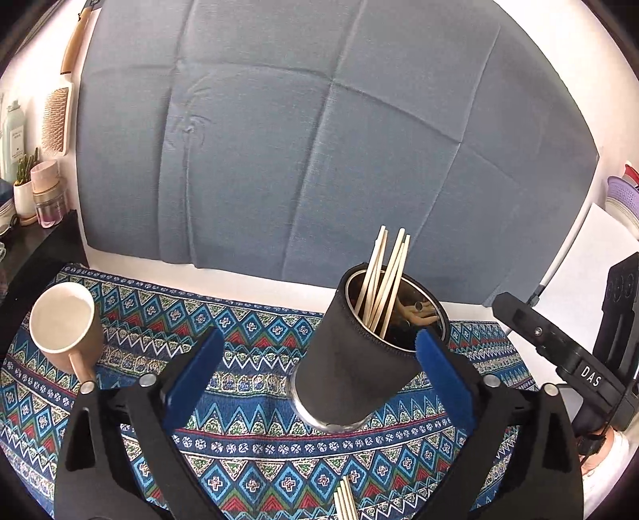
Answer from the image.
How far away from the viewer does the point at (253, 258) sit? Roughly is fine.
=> 38 centimetres
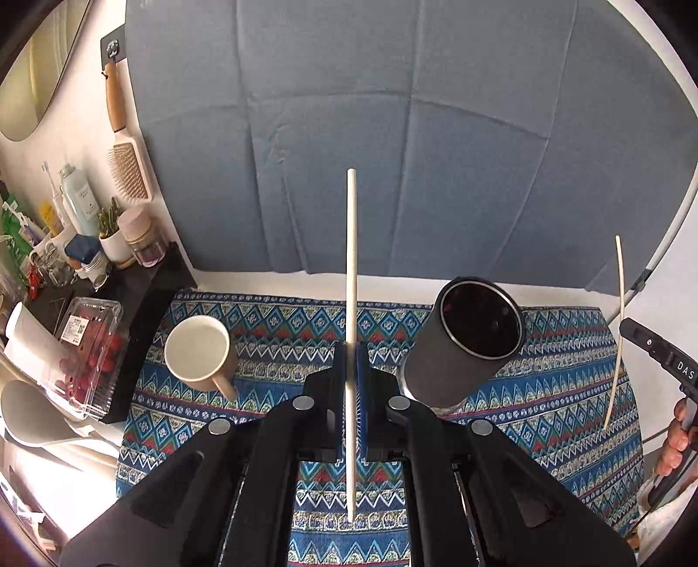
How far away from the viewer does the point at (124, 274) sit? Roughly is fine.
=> 37 centimetres
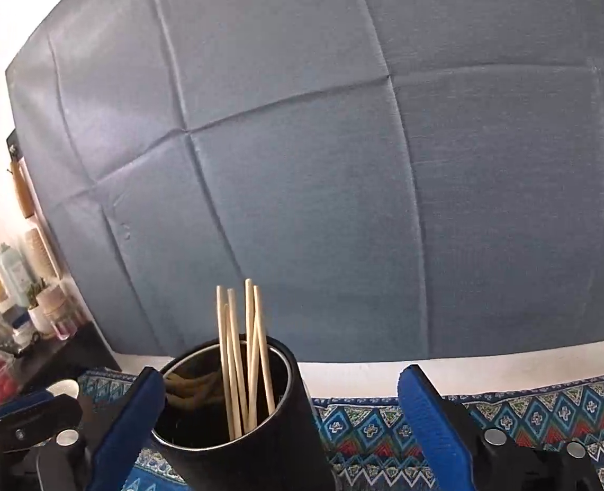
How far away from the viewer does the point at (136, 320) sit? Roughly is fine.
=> 47 centimetres
